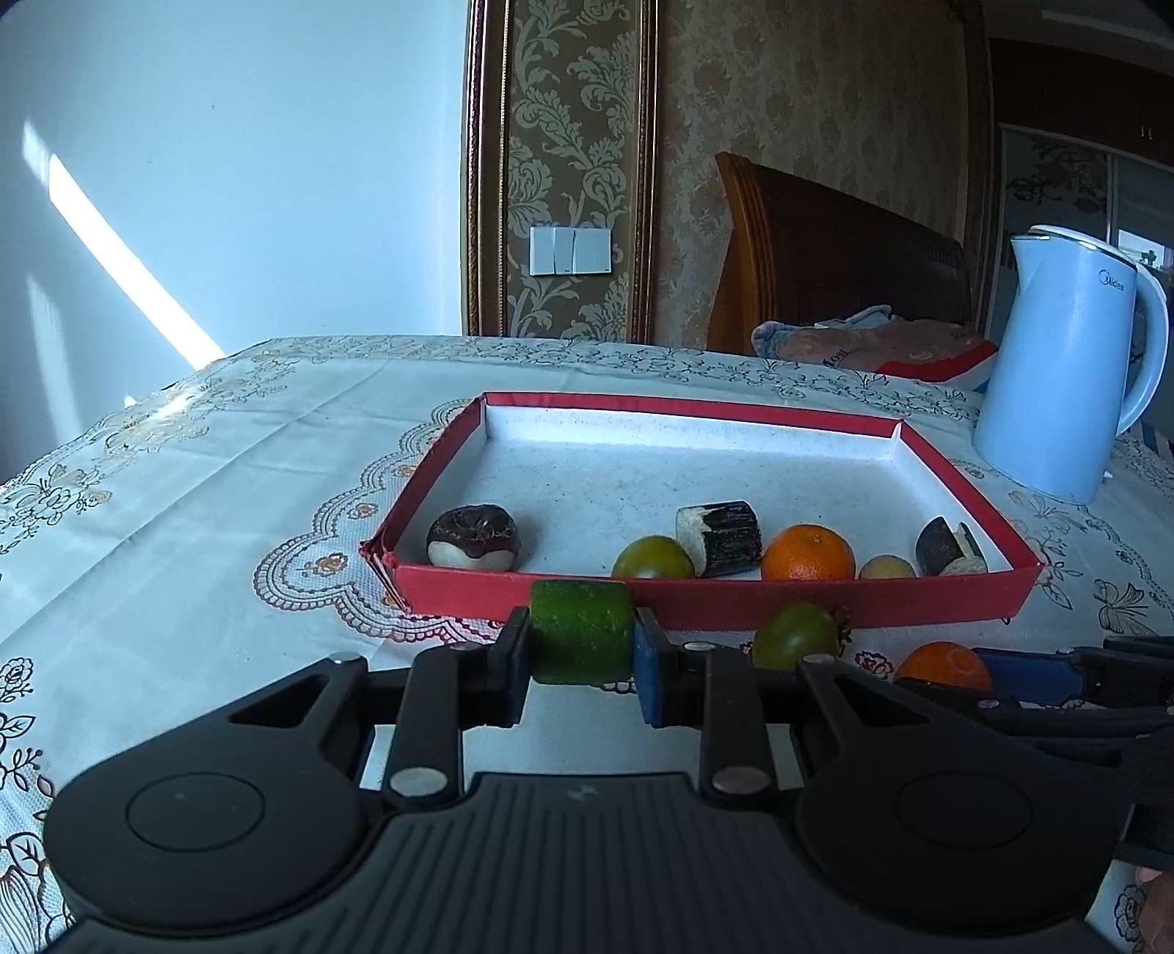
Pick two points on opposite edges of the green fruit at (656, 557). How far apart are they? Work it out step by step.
Physical size ≈ 2.9 cm
Endpoints: (618, 557), (688, 557)
Apparent size = 688 - 618 = 70 px
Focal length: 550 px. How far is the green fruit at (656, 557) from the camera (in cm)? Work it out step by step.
Distance = focal length × physical size / apparent size = 550 × 2.9 / 70 = 22.8 cm
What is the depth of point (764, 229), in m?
1.126
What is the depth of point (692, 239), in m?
1.164
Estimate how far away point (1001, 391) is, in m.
0.385
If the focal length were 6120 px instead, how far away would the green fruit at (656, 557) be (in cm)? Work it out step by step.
Distance = focal length × physical size / apparent size = 6120 × 2.9 / 70 = 253.5 cm
